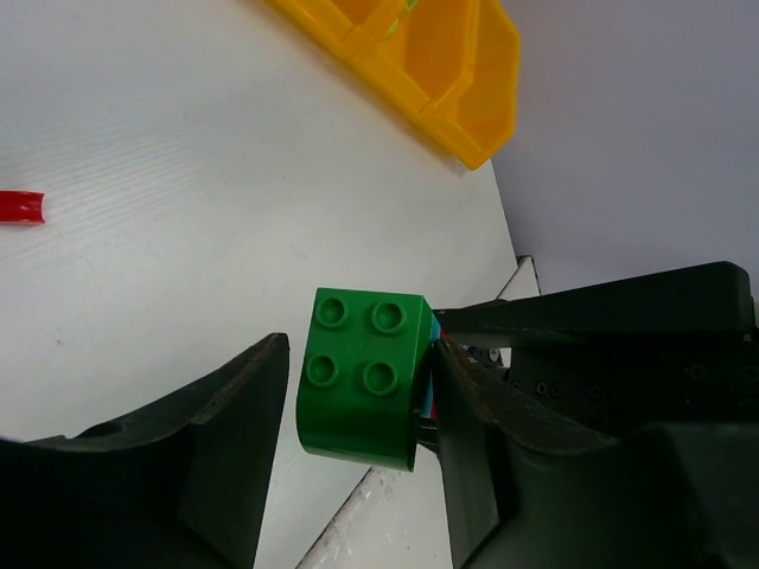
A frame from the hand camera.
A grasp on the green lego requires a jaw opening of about 35 mm.
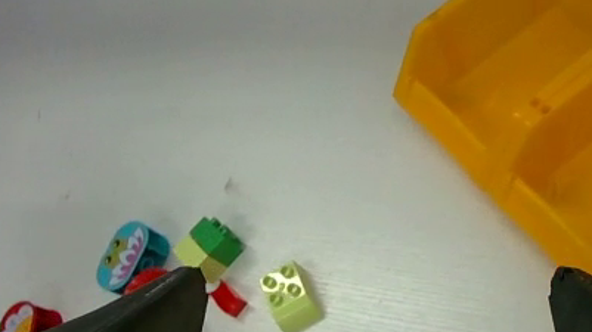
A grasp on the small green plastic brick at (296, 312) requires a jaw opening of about 32 mm.
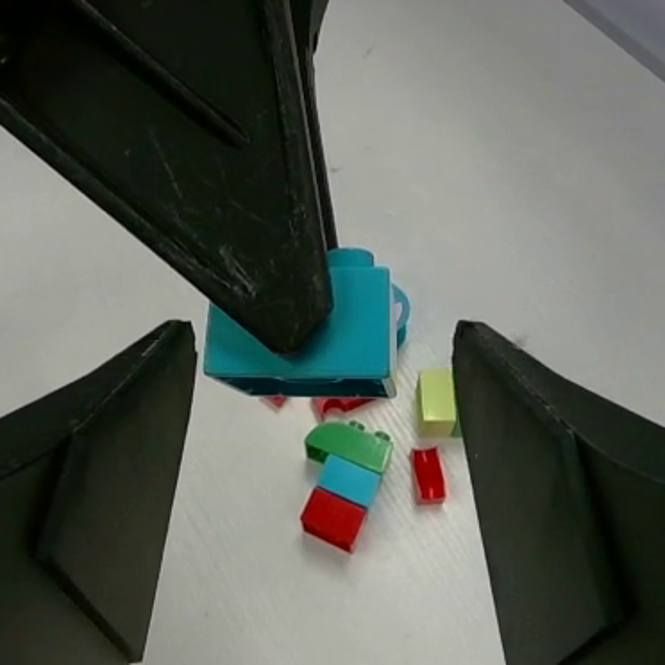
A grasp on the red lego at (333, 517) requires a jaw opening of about 30 mm.
